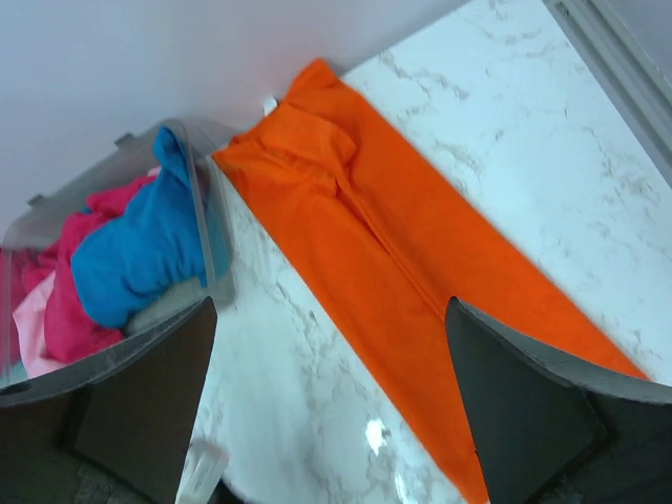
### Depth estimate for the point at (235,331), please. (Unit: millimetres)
567

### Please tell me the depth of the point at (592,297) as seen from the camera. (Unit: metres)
0.399

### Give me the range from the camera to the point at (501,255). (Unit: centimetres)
44.2

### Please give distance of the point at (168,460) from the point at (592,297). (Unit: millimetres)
417

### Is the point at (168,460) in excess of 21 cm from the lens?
no

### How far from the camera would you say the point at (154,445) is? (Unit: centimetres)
9.9

